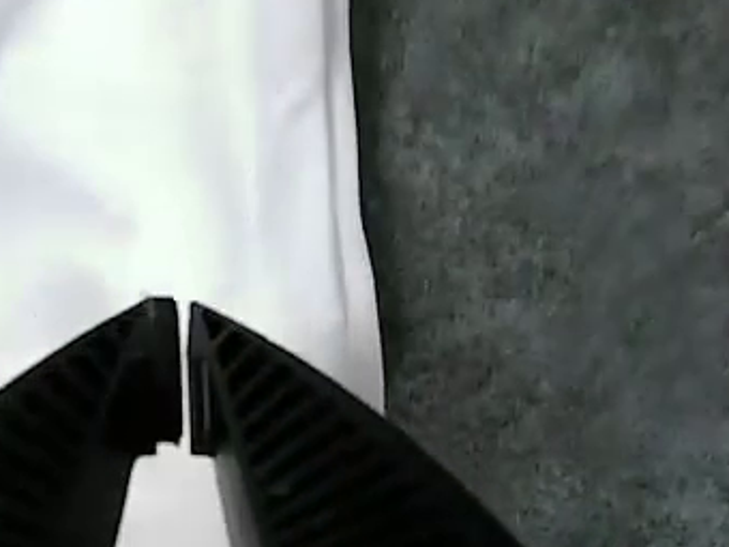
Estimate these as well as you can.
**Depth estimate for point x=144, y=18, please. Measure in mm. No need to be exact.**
It's roughly 200 mm from the lens.

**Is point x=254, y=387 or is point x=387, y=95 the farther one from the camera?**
Point x=387, y=95, it's more distant.

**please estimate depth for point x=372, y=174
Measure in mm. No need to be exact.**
Its depth is about 223 mm.

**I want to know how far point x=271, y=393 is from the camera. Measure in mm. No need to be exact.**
Depth: 111 mm.

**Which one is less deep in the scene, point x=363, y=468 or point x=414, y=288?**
Point x=363, y=468 is closest.

